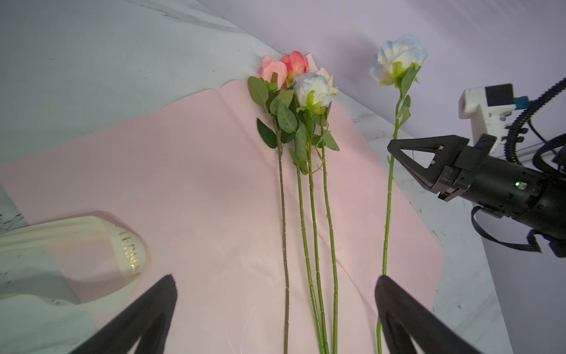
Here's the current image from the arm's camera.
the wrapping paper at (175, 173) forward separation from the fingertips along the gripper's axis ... 17.8cm
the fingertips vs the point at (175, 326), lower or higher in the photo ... higher
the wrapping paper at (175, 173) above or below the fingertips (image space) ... above
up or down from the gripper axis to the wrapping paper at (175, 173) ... down
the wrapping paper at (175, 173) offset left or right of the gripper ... left: 13.4cm
